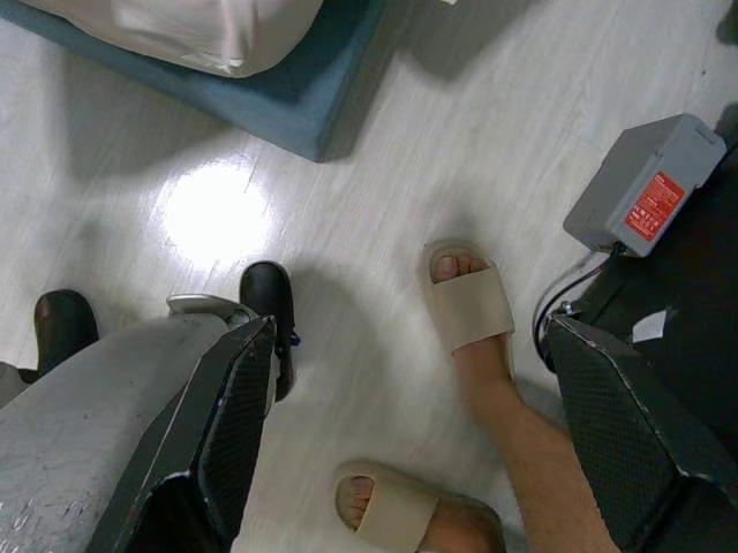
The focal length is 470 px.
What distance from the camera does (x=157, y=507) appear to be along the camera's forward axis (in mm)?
64

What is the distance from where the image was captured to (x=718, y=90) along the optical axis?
749 mm

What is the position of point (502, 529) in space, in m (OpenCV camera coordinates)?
(0.220, 0.416, 0.760)

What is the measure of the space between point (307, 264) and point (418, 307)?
0.597 feet

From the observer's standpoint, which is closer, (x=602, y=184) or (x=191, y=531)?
(x=191, y=531)

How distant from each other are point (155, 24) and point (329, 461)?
61.6 centimetres

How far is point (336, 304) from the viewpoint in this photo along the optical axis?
705mm

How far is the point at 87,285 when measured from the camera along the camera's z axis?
25.71 inches

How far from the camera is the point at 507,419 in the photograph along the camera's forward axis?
601mm

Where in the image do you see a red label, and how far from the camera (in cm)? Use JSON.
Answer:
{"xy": [655, 207], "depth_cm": 60.5}

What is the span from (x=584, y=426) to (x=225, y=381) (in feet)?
0.237

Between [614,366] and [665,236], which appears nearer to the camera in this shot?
[614,366]

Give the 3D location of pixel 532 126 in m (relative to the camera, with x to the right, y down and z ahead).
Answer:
(0.252, -0.223, 0.715)

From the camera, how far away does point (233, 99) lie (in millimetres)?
475

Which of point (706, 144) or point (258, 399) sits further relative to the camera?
point (706, 144)

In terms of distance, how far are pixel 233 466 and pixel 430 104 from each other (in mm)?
676

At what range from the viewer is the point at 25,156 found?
0.633 m

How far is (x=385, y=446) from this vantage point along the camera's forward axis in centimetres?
73.4
